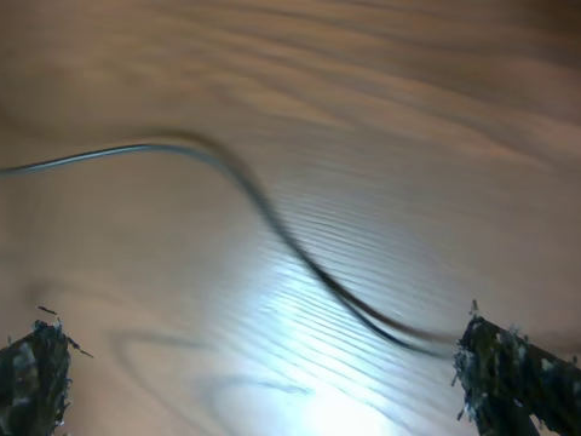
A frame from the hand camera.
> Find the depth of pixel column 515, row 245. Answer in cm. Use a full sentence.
The distance from the camera to pixel column 515, row 245 is 22.2 centimetres.
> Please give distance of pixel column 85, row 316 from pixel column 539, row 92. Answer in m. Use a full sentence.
The estimated distance from pixel column 539, row 92 to pixel column 85, row 316 is 0.376 metres.
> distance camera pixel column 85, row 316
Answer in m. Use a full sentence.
From the viewpoint of this photo, pixel column 85, row 316 is 0.346 metres away.
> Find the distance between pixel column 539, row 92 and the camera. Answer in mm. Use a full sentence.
The camera sees pixel column 539, row 92 at a depth of 209 millimetres.
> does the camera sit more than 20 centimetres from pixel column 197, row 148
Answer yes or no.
Yes
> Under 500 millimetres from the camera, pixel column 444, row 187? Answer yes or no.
Yes
